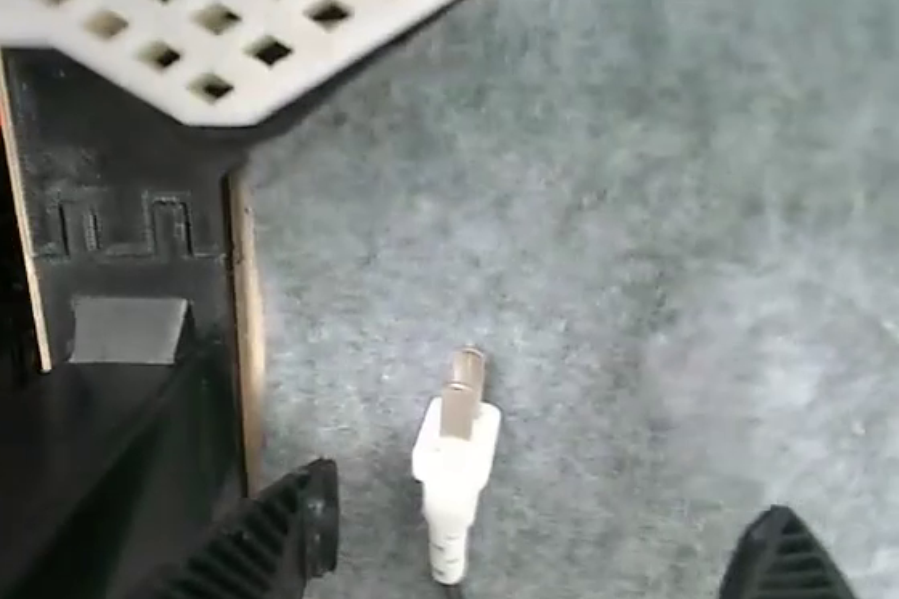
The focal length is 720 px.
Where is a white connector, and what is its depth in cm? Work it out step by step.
Pixel: (455, 450)
Edge pixels: (430, 545), (479, 352)
Span in the image = √((479 - 430)² + (545 - 352)²) = 199 px
Physical span ≈ 4.3 cm
Distance from the camera = focal length × physical span / span in the image = 720 × 4.3 / 199 = 15.6 cm
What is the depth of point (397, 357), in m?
0.15
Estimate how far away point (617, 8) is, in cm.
12.7
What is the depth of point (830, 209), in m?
0.14
